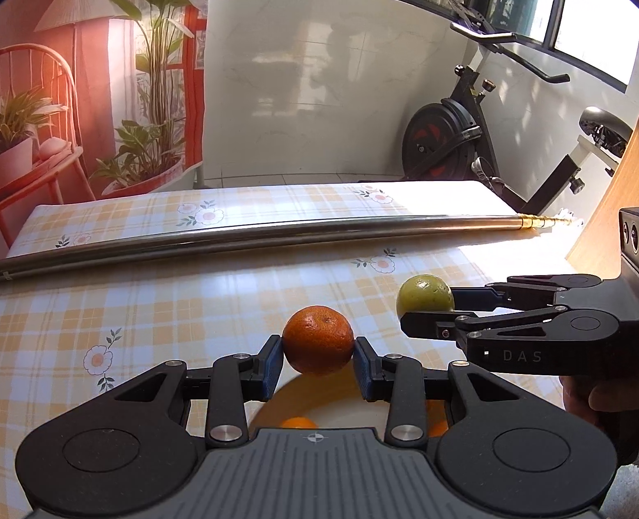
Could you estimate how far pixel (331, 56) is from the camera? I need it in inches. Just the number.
45.5
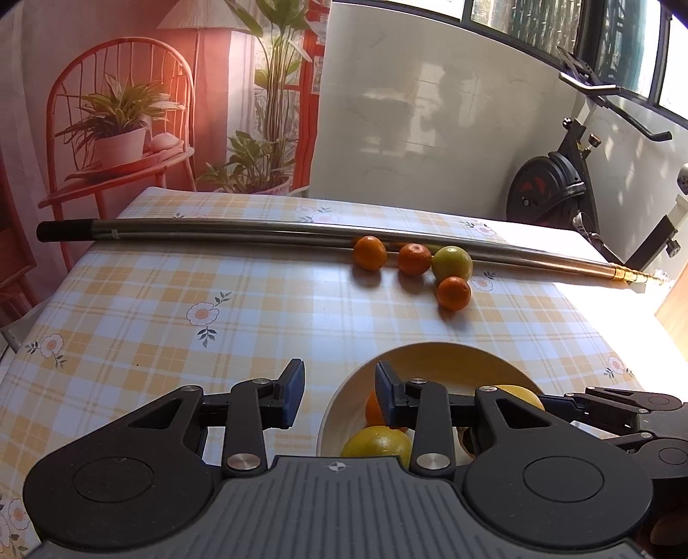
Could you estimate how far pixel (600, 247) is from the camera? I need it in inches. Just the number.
29.7
